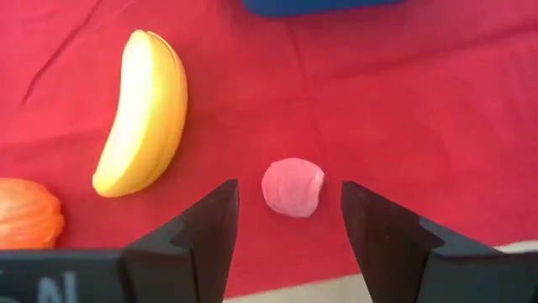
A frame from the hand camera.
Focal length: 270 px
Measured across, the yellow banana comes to 3.3 cm.
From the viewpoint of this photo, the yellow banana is 13.3 cm away.
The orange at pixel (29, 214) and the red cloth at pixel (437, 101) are 22.5 cm apart.
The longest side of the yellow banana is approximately 8.4 cm.
